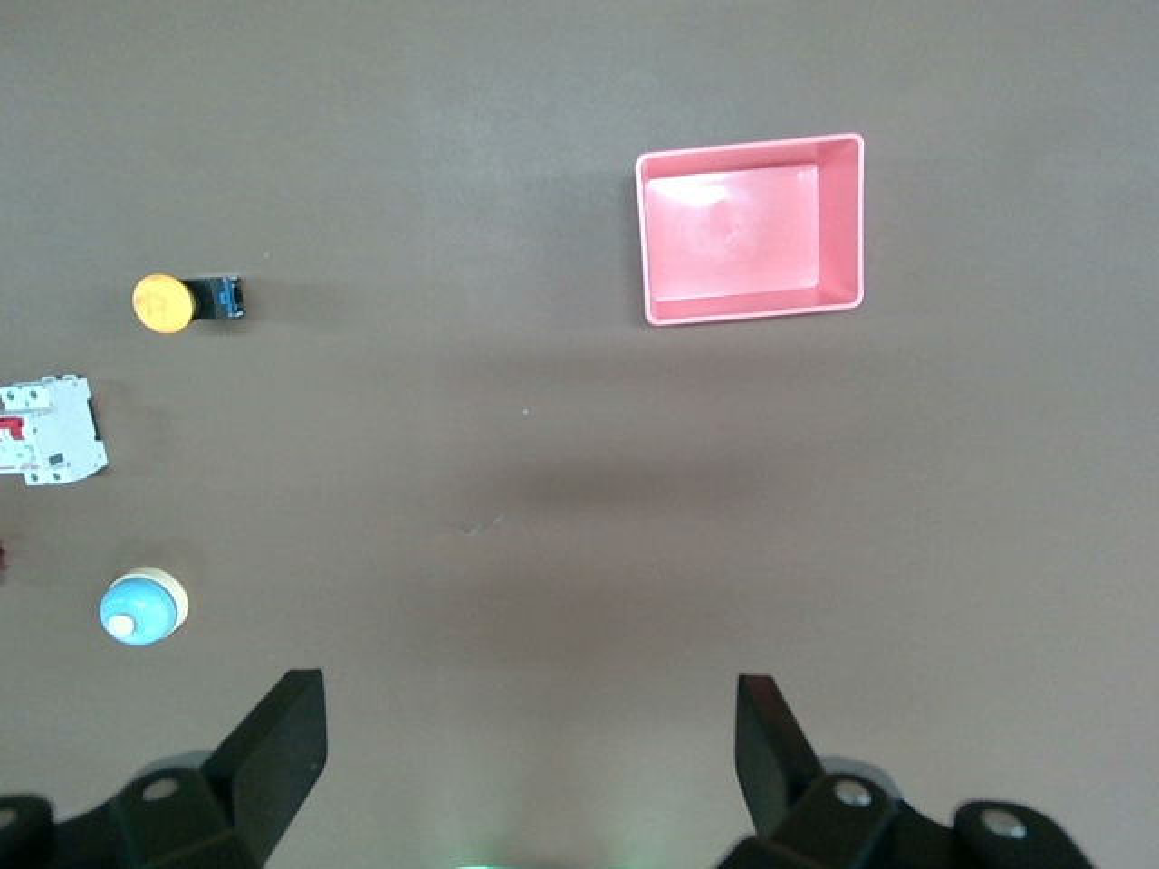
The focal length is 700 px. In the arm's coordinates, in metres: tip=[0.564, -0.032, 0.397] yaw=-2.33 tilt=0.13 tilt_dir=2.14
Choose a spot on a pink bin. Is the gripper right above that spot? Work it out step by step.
Pink bin: pixel (750, 227)
Spot straight below the gripper: (580, 393)
Gap right in the image ~ 0.128 m
Gap up in the image ~ 0.124 m
Image right, in the arm's axes = (cos(yaw), sin(yaw)) = (cos(-2.33), sin(-2.33)) = (-0.688, -0.725)
Image up, in the arm's axes = (-sin(yaw), cos(yaw)) = (0.725, -0.688)
Move = gap right * image right + gap up * image up = 0.128 * (-0.688, -0.725) + 0.124 * (0.725, -0.688) = (0.002, -0.178) m
Goal = tip + move = (0.564, -0.032) + (0.002, -0.178) = (0.566, -0.210) m
Length of the move = sqrt(0.002**2 + (-0.178)**2) = 0.178 m
Lined up (within 0.02 m)? 0.178 >= 0.02, so no
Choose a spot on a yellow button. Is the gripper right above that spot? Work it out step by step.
Yellow button: pixel (163, 299)
Spot straight below the gripper: (580, 393)
Gap right in the image ~ -0.272 m
Gap up in the image ~ 0.081 m
Image right, in the arm's axes = (cos(yaw), sin(yaw)) = (cos(-2.33), sin(-2.33)) = (-0.688, -0.725)
Image up, in the arm's axes = (-sin(yaw), cos(yaw)) = (0.725, -0.688)
Move = gap right * image right + gap up * image up = -0.272 * (-0.688, -0.725) + 0.081 * (0.725, -0.688) = (0.246, 0.141) m
Goal = tip + move = (0.564, -0.032) + (0.246, 0.141) = (0.810, 0.109) m
Length of the move = sqrt(0.246**2 + 0.141**2) = 0.284 m
Lined up (within 0.02 m)? 0.284 >= 0.02, so no
